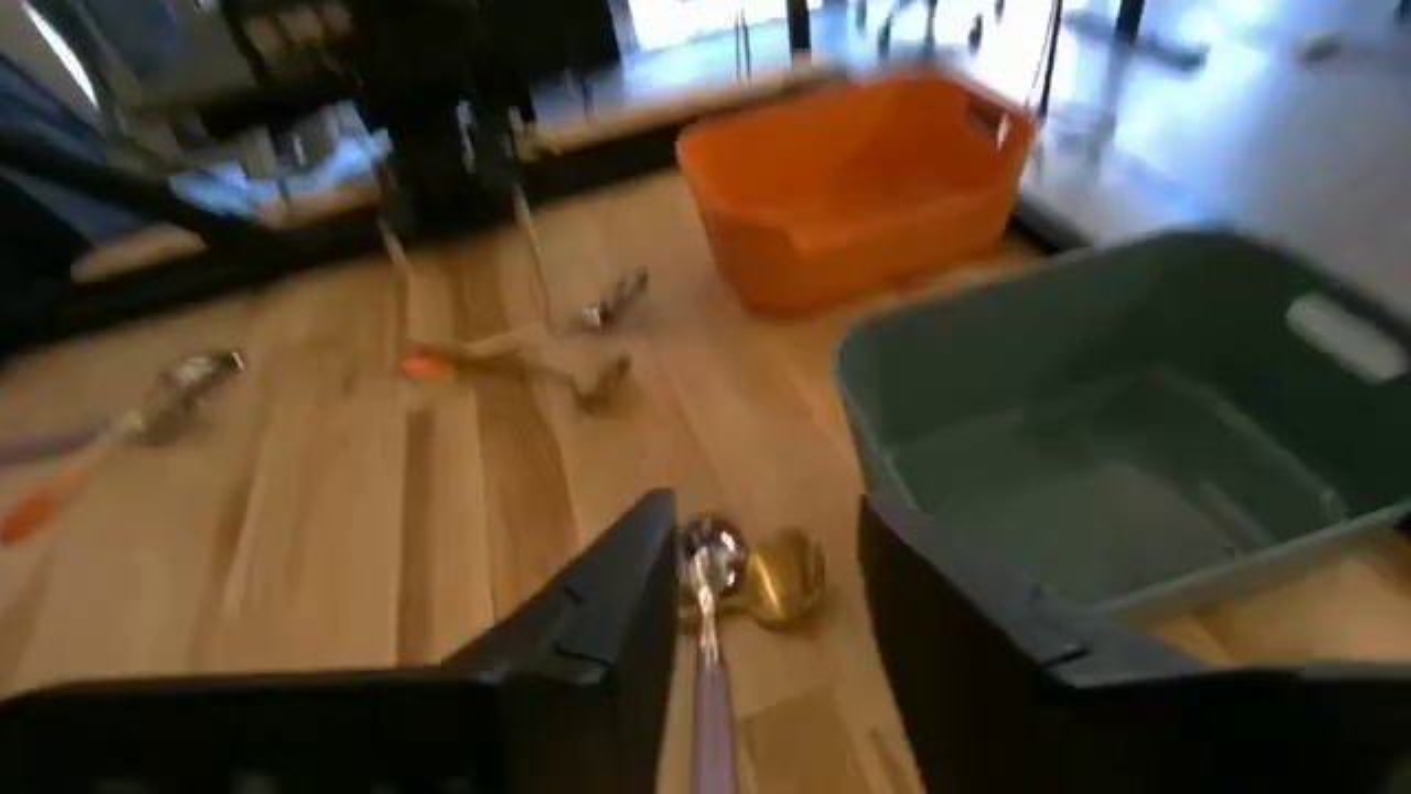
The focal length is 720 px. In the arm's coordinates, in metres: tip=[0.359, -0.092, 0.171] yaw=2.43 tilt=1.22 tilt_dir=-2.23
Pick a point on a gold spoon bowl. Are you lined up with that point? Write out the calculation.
Gold spoon bowl: at (779, 578)
Going straight down, the gripper lands: below the image
Error right in the image ≈ -0.011 m
Error up in the image ≈ 0.106 m
Image right, in the arm's axes = (cos(yaw), sin(yaw)) = (cos(2.43), sin(2.43)) = (-0.757, 0.653)
Image up, in the arm's axes = (-sin(yaw), cos(yaw)) = (-0.653, -0.757)
Move = error right × image right + error up × image up = -0.011 × (-0.757, 0.653) + 0.106 × (-0.653, -0.757) = (-0.061, -0.087) m
Goal = tip + move = (0.359, -0.092) + (-0.061, -0.087) = (0.298, -0.179) m
Length of the move = √((-0.061)² + (-0.087)²) = 0.106 m
Lined up (within 0.02 m)? 0.106 ≥ 0.02, so no
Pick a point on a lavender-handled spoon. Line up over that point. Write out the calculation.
Lavender-handled spoon: at (711, 629)
Going straight down, the gripper lands: below the image
Error right in the image ≈ -0.041 m
Error up in the image ≈ 0.094 m
Image right, in the arm's axes = (cos(yaw), sin(yaw)) = (cos(2.43), sin(2.43)) = (-0.757, 0.653)
Image up, in the arm's axes = (-sin(yaw), cos(yaw)) = (-0.653, -0.757)
Move = error right × image right + error up × image up = -0.041 × (-0.757, 0.653) + 0.094 × (-0.653, -0.757) = (-0.030, -0.098) m
Goal = tip + move = (0.359, -0.092) + (-0.030, -0.098) = (0.329, -0.190) m
Length of the move = √((-0.030)² + (-0.098)²) = 0.102 m
Lined up before moving (within 0.02 m)? 0.102 ≥ 0.02, so no
